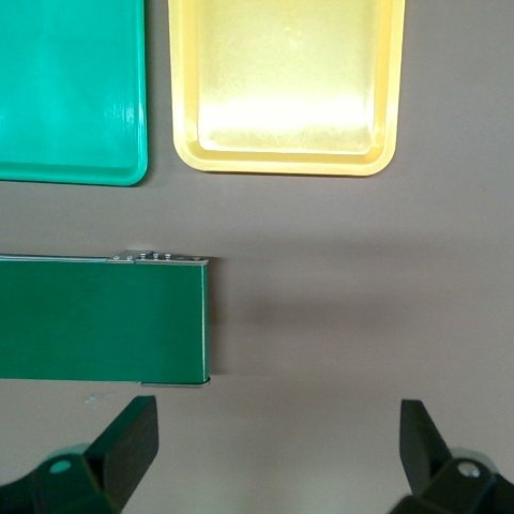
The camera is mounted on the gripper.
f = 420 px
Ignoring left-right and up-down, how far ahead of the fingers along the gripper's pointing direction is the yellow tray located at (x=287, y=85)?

37.0 cm along the approach axis.

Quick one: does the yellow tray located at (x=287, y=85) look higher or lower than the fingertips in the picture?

In the picture, the yellow tray located at (x=287, y=85) appears higher than the fingertips.

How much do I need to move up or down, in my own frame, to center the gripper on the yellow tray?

You need 23.0 cm up.

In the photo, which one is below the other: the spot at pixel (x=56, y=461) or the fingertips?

The spot at pixel (x=56, y=461) appears below the fingertips in the photo.

